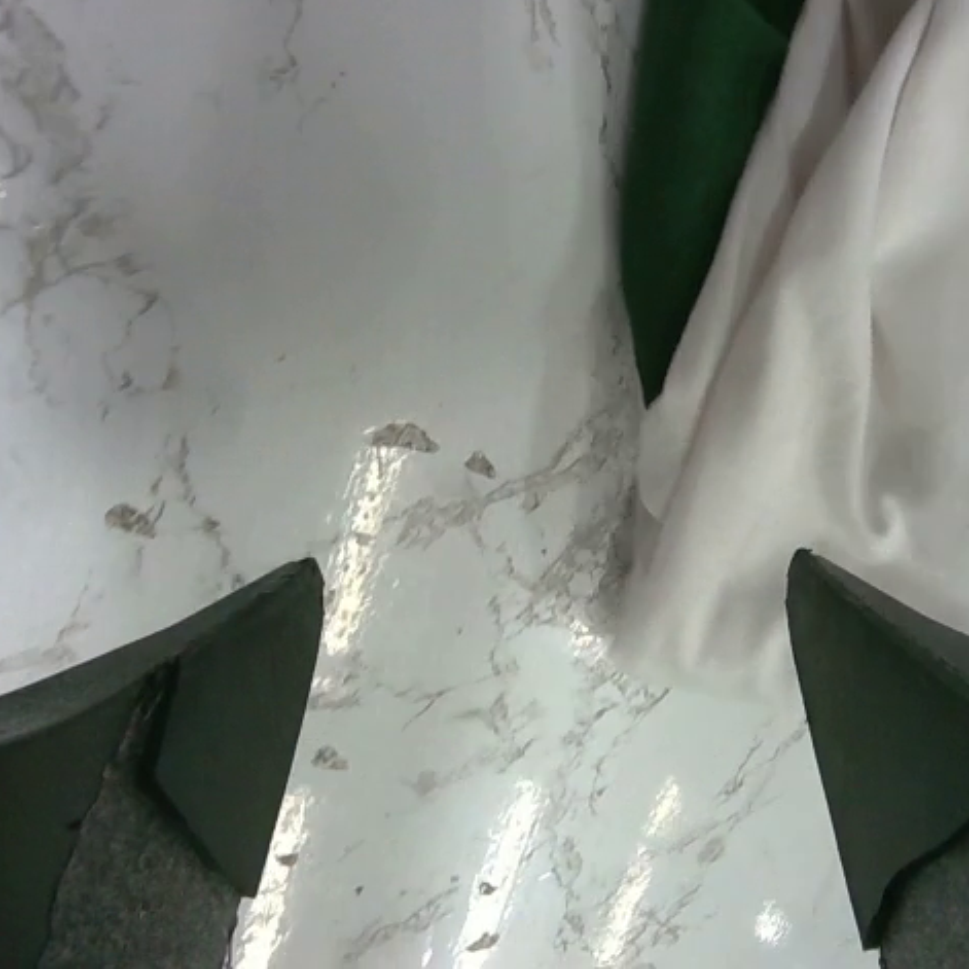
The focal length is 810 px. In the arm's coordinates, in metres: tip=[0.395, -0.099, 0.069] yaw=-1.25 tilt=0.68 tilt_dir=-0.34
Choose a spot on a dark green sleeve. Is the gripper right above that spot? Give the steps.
Dark green sleeve: pixel (716, 38)
Spot straight below the gripper: (446, 476)
Error right in the picture ≈ 0.063 m
Error up in the picture ≈ 0.098 m
Picture right, in the arm's axes = (cos(yaw), sin(yaw)) = (cos(-1.25), sin(-1.25)) = (0.315, -0.949)
Picture up, in the arm's axes = (-sin(yaw), cos(yaw)) = (0.949, 0.315)
Move = error right · picture right + error up · picture up = 0.063 · (0.315, -0.949) + 0.098 · (0.949, 0.315) = (0.113, -0.029) m
Target = tip + move = (0.395, -0.099) + (0.113, -0.029) = (0.508, -0.128) m
Distance to move = √(0.113² + (-0.029)²) = 0.117 m
Lined up (within 0.02 m)? 0.117 ≥ 0.02, so no
